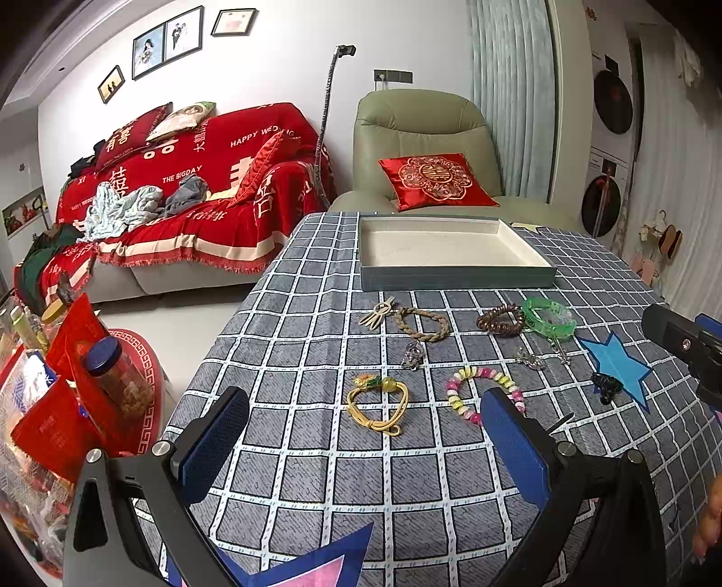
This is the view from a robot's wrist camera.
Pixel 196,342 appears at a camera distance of 108.2 centimeters.
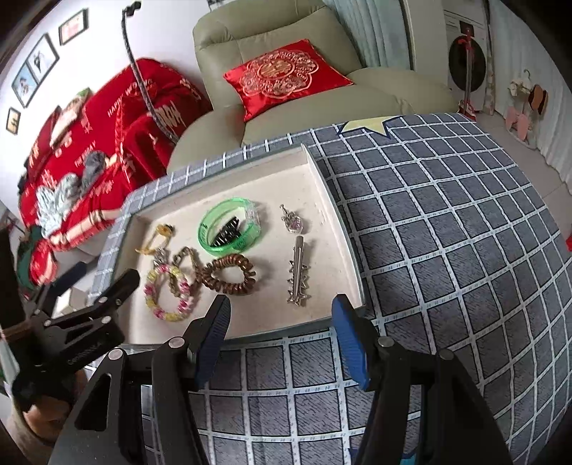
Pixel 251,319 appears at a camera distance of 18.6 centimeters.
